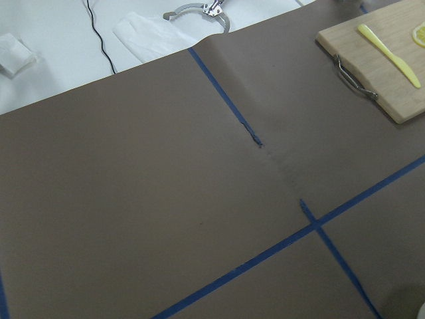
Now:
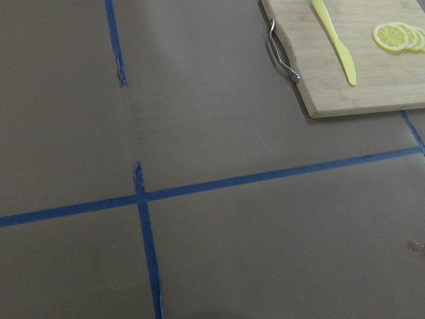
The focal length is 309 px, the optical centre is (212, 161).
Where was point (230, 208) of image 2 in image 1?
[376, 212]
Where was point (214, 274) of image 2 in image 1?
[389, 261]
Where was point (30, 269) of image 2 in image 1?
[275, 295]
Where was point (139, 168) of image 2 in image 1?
[303, 204]
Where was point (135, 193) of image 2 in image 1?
[310, 222]
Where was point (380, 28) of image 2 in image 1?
[417, 31]
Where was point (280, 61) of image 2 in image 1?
[357, 87]
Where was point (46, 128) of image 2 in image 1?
[231, 196]
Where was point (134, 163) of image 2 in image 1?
[298, 201]
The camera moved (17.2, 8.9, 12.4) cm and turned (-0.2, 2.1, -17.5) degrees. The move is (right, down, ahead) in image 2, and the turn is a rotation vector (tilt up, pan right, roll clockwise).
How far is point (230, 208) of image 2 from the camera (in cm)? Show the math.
Same point in image 1: (376, 212)
Lens distortion: small
Without the rotation = (376, 212) rotated by (0.2, -2.1, 17.5) degrees = (340, 254)
Disparity in x = 340 - 230 = 110 px
Pixels from centre = 340 - 212 = 128 px
Depth = (focal length * move right - pixels from centre * move ahead) / disparity = (309 * 17.2 - 128 * 12.4) / 110 = (5314.8 - 1587.2) / 110 = 3727.6 / 110 = 33.9 cm
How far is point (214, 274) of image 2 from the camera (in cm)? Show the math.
Same point in image 1: (389, 261)
Lens distortion: small
Without the rotation = (389, 261) rotated by (0.2, -2.1, 17.5) degrees = (337, 304)
Disparity in x = 337 - 214 = 123 px
Pixels from centre = 337 - 212 = 125 px
Depth = (focal length * move right - pixels from centre * move ahead) / disparity = (309 * 17.2 - 125 * 12.4) / 123 = (5314.8 - 1550) / 123 = 3764.8 / 123 = 30.6 cm
